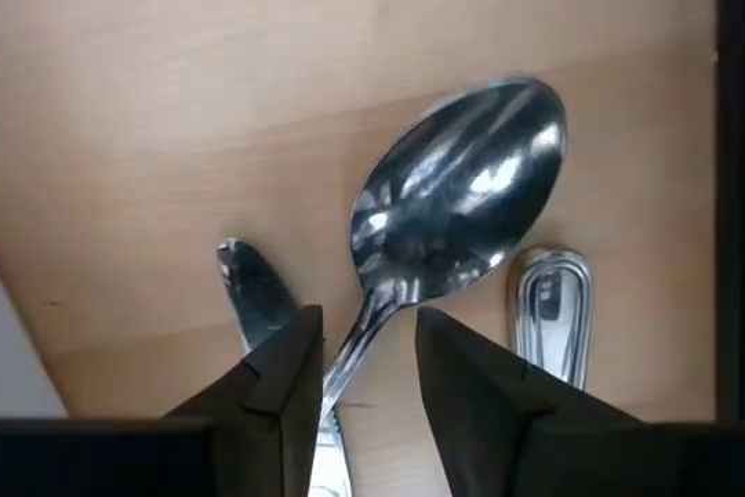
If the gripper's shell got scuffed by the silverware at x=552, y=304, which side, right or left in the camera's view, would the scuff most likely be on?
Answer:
right
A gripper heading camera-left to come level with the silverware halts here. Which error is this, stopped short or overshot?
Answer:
overshot
